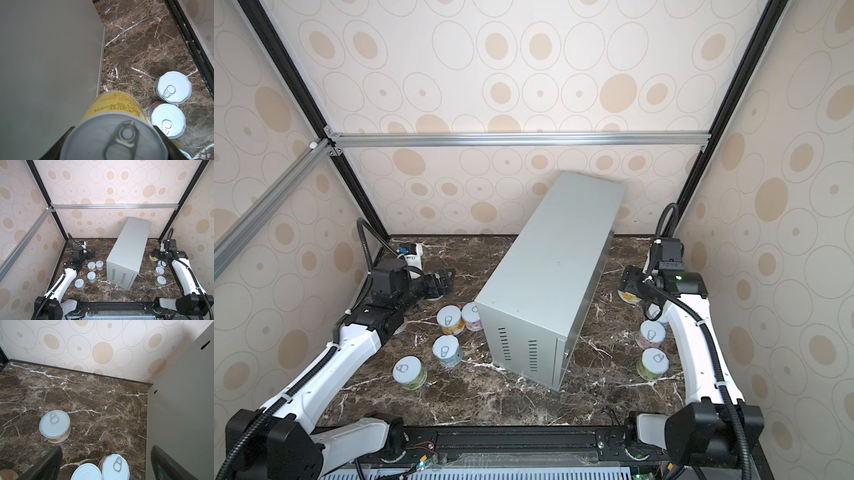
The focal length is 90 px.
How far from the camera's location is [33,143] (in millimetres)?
134

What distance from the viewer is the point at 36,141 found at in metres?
0.138

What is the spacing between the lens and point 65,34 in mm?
172

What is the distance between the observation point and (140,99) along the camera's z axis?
0.297 meters

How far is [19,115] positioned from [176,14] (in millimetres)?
466

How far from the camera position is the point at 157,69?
291 mm

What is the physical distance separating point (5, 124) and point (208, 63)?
490 mm

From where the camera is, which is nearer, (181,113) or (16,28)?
(16,28)

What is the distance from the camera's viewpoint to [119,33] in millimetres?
345

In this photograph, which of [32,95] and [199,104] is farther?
[199,104]

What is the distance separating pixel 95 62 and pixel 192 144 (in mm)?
348

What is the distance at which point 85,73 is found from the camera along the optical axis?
246 mm

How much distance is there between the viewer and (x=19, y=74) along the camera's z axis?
11.3cm

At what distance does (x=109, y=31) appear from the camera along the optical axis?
14.07 inches

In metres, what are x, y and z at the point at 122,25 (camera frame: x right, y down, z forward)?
(0.060, -0.192, 0.345)

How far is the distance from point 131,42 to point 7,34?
1.002ft

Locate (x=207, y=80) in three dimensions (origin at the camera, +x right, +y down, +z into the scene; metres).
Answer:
(0.311, 0.003, 0.268)

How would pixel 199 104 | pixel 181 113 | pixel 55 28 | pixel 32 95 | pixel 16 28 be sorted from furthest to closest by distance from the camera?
pixel 199 104, pixel 181 113, pixel 55 28, pixel 32 95, pixel 16 28

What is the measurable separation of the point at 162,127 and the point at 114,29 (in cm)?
33.2

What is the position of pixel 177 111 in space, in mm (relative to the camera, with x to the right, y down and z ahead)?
(167, 70, 213)

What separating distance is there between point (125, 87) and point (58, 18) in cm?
24.3

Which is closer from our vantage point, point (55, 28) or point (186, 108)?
point (55, 28)

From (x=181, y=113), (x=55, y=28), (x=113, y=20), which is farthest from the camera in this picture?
(x=113, y=20)
